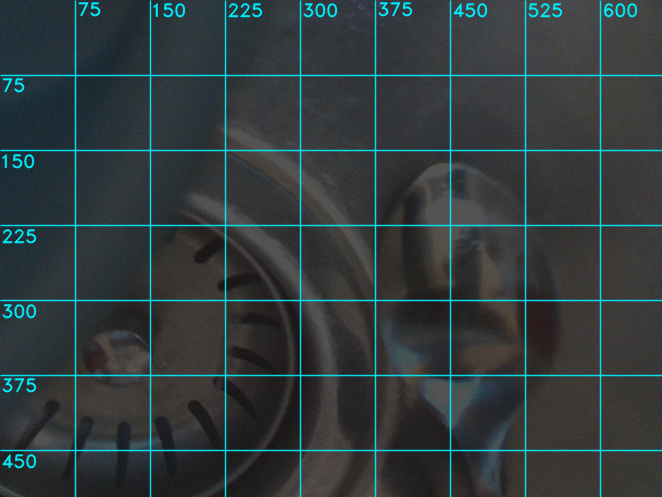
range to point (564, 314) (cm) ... 14
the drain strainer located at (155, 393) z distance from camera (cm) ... 15
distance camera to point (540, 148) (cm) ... 13
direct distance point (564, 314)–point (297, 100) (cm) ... 8
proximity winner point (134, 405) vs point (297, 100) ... point (297, 100)
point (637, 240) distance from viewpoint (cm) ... 14
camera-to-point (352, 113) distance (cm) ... 12
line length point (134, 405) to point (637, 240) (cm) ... 12
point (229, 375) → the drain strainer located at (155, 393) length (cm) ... 2
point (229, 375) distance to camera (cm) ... 15
